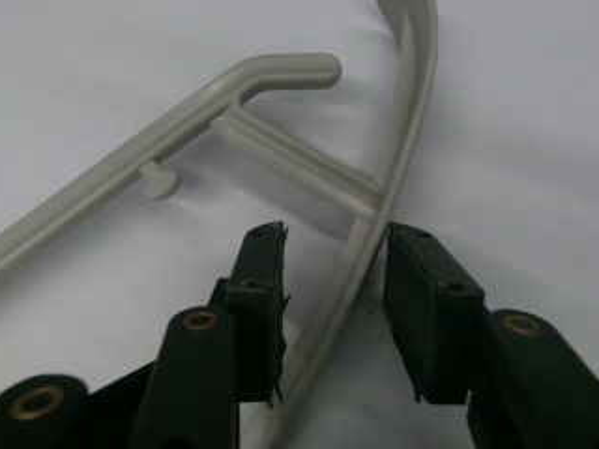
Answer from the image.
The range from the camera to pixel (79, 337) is 4.5 in.
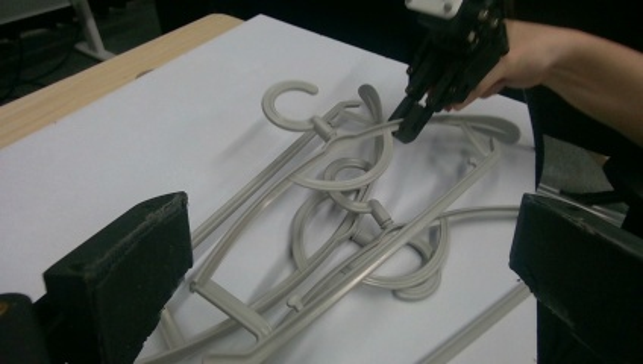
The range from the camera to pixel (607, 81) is 12.7 in.
